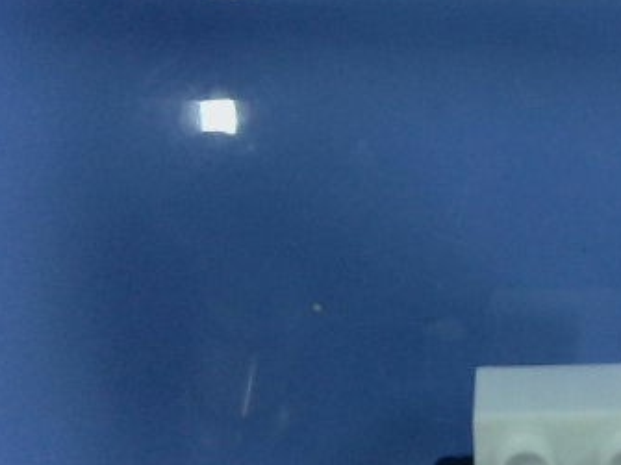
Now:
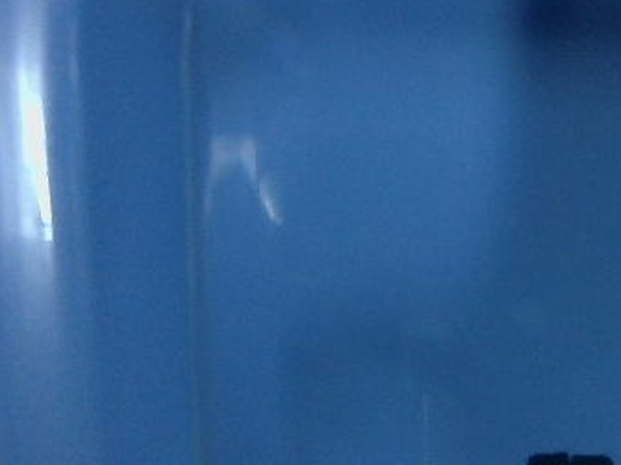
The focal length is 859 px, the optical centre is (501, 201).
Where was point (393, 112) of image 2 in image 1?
out of view
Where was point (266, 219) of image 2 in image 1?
out of view
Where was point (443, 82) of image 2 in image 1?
[30, 99]
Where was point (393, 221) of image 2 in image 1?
out of view
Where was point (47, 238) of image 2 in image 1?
out of view
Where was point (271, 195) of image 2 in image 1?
out of view
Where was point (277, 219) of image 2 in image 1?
out of view
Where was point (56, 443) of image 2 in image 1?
out of view
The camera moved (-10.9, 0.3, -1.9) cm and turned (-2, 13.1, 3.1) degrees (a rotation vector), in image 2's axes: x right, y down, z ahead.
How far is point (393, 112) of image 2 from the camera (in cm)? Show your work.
Same point in image 1: out of view, so can't triangulate
Estimated depth ≈ 15.0 cm
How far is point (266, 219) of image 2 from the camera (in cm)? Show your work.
Same point in image 1: out of view, so can't triangulate
Estimated depth ≈ 14.9 cm
